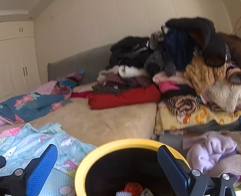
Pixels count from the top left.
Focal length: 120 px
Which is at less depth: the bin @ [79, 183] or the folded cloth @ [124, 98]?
The bin.
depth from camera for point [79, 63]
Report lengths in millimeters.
1773mm.
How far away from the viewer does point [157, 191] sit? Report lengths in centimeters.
32.2cm.
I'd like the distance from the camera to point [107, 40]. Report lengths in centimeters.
171.0cm.
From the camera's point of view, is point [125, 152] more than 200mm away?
Yep.
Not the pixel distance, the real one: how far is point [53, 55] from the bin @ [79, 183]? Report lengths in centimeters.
273.1cm.
